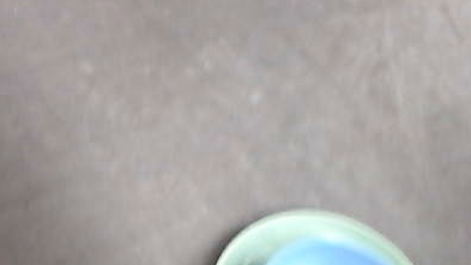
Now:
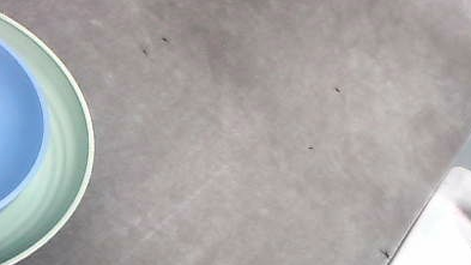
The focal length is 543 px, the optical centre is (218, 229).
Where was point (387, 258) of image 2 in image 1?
out of view
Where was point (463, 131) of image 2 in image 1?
out of view
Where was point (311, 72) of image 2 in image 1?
out of view
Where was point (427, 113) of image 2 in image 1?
out of view
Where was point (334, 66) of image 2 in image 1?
out of view
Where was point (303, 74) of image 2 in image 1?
out of view
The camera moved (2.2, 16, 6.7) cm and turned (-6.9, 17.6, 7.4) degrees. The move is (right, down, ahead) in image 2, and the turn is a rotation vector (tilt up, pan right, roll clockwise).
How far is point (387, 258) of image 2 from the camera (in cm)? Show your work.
Match in image 1: out of view, so can't triangulate
Depth by eye ≈ 43.6 cm
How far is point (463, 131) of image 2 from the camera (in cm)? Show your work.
Match in image 1: out of view, so can't triangulate
Depth by eye ≈ 54.8 cm
